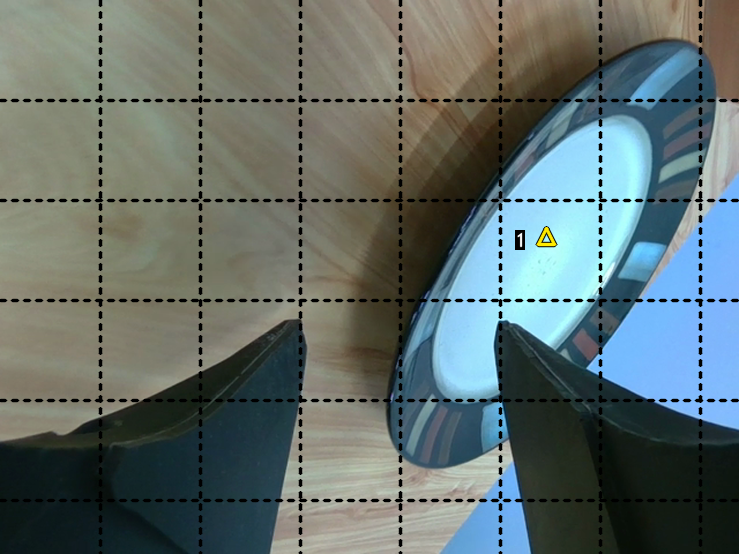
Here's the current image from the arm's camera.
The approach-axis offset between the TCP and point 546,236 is 0.085 metres.
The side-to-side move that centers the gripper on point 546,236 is 0.070 metres right.
